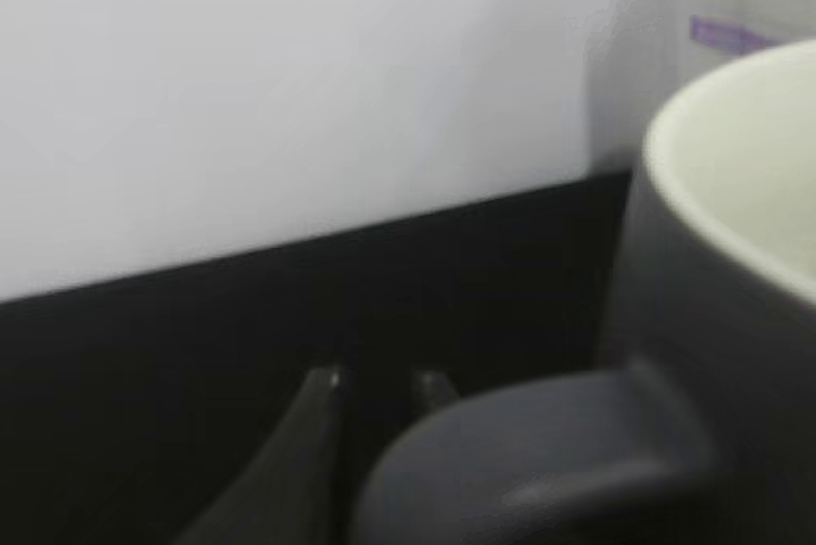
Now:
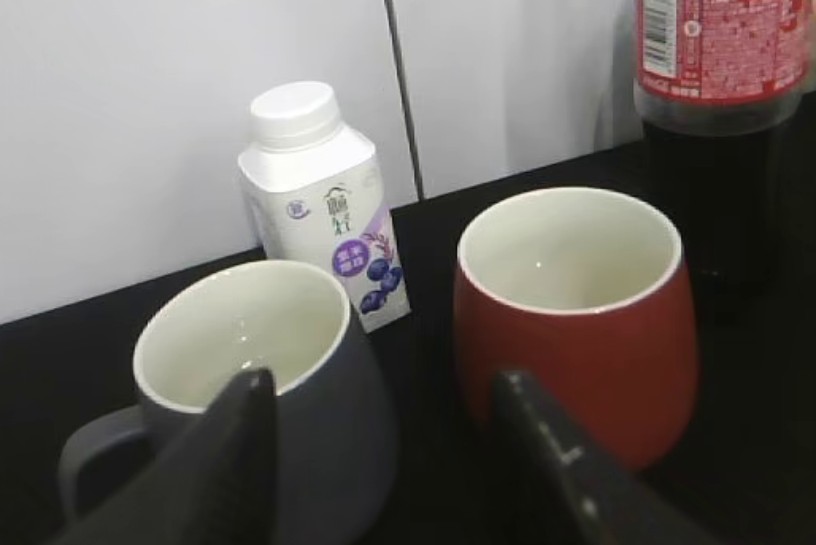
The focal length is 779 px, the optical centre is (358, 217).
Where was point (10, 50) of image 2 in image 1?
out of view
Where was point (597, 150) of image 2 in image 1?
out of view
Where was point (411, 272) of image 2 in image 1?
out of view
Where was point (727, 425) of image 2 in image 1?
out of view
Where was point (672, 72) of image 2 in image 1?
out of view
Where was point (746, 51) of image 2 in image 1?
out of view
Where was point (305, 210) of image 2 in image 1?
out of view
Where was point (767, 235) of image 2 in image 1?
out of view
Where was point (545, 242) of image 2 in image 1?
out of view
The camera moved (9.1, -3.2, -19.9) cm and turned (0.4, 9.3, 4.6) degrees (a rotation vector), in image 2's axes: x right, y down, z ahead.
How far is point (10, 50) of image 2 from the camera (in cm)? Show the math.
Match in image 1: out of view, so can't triangulate
Estimated depth: about 37.7 cm
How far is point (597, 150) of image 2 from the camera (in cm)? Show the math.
Match in image 1: out of view, so can't triangulate
Estimated depth: about 48.4 cm
